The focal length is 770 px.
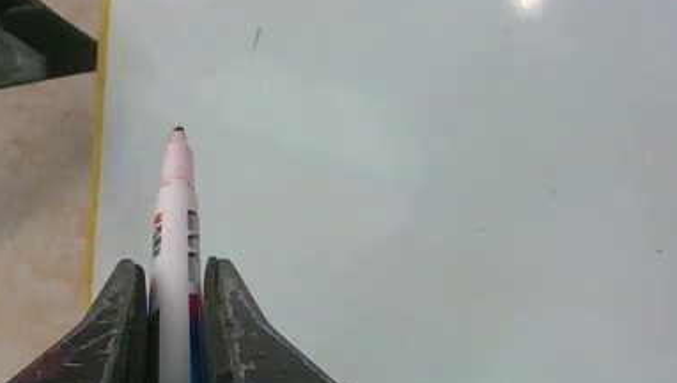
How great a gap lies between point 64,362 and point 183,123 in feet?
1.090

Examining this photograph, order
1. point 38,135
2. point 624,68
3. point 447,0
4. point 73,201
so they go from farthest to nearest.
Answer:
point 38,135
point 73,201
point 447,0
point 624,68

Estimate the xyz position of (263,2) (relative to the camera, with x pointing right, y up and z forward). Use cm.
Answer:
(-3.8, 9.3, 37.7)

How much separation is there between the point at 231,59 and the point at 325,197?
0.285ft

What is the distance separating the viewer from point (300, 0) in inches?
14.58

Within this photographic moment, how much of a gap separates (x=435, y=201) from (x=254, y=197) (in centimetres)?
9.3

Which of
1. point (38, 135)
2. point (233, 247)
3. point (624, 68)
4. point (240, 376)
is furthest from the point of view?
point (38, 135)

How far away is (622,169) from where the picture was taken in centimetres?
33.2

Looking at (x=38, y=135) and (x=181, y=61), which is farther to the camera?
(x=38, y=135)

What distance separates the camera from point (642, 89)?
0.321 metres

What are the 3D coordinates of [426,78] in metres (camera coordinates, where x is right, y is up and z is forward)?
(0.038, 0.051, 0.356)

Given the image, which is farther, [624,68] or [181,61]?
[181,61]

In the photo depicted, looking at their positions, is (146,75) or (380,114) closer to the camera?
(380,114)

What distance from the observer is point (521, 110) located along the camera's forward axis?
1.125 feet

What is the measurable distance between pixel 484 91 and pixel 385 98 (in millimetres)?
45

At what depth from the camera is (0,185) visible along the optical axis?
626 mm

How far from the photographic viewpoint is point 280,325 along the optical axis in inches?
15.49

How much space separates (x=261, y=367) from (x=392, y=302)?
287 mm

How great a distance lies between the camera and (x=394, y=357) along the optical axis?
38.0cm

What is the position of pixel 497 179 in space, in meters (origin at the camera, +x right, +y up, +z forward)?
(0.067, 0.005, 0.352)

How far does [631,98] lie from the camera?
1.063ft

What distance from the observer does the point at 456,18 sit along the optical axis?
346 mm

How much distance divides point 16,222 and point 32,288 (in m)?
0.071
